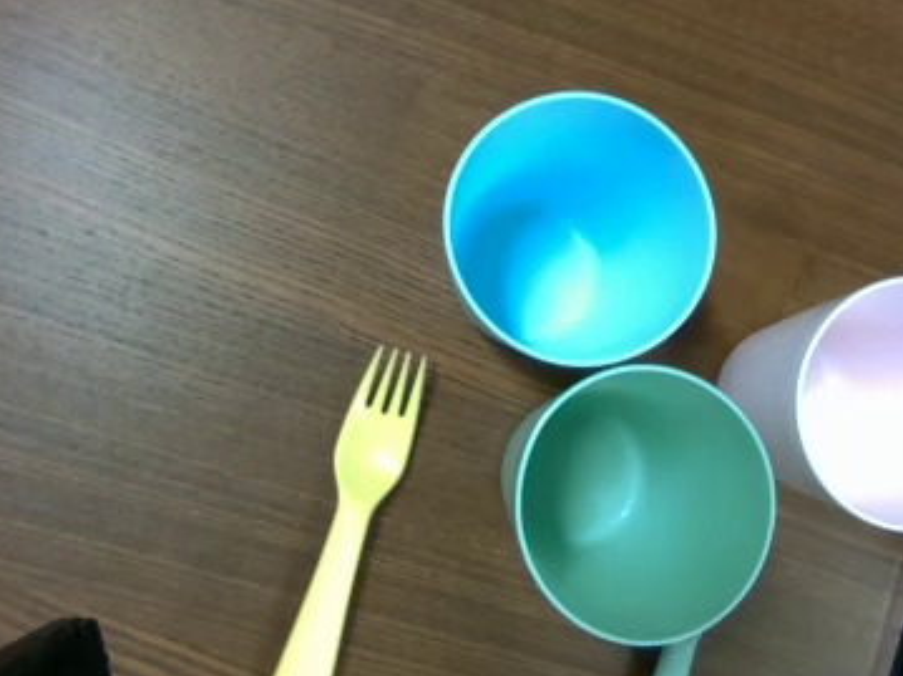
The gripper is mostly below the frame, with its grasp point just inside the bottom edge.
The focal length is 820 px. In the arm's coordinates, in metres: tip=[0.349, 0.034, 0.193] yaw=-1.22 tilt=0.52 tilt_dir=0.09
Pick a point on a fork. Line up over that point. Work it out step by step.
Fork: at (381, 420)
Spot straight below the gripper: (418, 486)
Offset right in the image: about -0.015 m
Offset up in the image: about 0.024 m
Image right, in the arm's axes = (cos(yaw), sin(yaw)) = (cos(-1.22), sin(-1.22)) = (0.344, -0.939)
Image up, in the arm's axes = (-sin(yaw), cos(yaw)) = (0.939, 0.344)
Move = offset right * image right + offset up * image up = -0.015 * (0.344, -0.939) + 0.024 * (0.939, 0.344) = (0.017, 0.022) m
New position = tip + move = (0.349, 0.034) + (0.017, 0.022) = (0.366, 0.056) m
Distance to move = sqrt(0.017^2 + 0.022^2) = 0.028 m
Lined up already (within 0.02 m)? 0.028 >= 0.02, so no
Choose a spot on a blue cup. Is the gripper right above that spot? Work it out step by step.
Blue cup: at (582, 229)
Spot straight below the gripper: (418, 486)
Offset right in the image: about 0.058 m
Offset up in the image: about 0.096 m
Image right, in the arm's axes = (cos(yaw), sin(yaw)) = (cos(-1.22), sin(-1.22)) = (0.344, -0.939)
Image up, in the arm's axes = (-sin(yaw), cos(yaw)) = (0.939, 0.344)
Move = offset right * image right + offset up * image up = 0.058 * (0.344, -0.939) + 0.096 * (0.939, 0.344) = (0.110, -0.021) m
New position = tip + move = (0.349, 0.034) + (0.110, -0.021) = (0.459, 0.013) m
Distance to move = sqrt(0.110^2 + (-0.021)^2) = 0.112 m
Lined up (within 0.02 m)? 0.112 >= 0.02, so no
